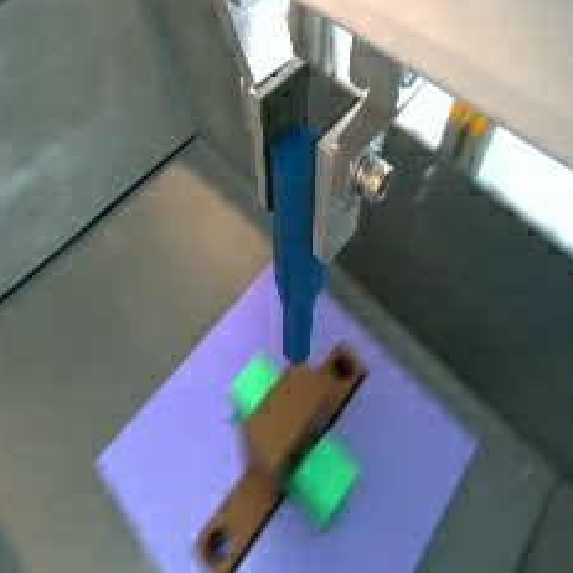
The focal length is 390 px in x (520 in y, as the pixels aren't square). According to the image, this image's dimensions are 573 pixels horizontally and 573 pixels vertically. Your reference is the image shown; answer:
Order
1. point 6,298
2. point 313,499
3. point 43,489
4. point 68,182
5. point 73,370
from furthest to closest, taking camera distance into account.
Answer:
point 68,182 > point 6,298 > point 73,370 > point 43,489 > point 313,499

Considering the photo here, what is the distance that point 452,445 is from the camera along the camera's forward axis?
1.072ft

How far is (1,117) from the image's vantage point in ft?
1.45

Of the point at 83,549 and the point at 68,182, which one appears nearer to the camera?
the point at 83,549

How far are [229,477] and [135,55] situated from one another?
435 millimetres

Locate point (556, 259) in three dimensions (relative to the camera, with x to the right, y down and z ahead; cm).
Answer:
(21.5, -1.6, 30.7)

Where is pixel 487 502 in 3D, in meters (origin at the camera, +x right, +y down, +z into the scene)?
(0.188, 0.152, 0.359)

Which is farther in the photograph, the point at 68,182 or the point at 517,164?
the point at 68,182

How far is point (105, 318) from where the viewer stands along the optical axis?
438mm

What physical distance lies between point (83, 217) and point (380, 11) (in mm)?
496

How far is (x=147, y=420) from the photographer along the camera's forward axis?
0.33 meters

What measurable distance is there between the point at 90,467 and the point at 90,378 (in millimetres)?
72

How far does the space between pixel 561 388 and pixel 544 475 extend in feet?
0.25

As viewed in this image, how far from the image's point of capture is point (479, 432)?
0.39 meters

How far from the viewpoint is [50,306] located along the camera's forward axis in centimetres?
44.3

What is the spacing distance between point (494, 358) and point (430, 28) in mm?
363

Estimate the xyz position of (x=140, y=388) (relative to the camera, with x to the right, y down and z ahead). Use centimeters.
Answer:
(-15.4, 8.0, 40.3)

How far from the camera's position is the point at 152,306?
0.45 metres

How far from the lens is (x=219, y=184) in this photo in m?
0.53

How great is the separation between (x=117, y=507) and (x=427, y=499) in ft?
0.91

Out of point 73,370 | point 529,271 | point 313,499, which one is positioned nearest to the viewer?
point 313,499

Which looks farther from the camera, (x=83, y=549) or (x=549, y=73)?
(x=83, y=549)

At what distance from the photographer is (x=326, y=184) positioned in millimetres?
116
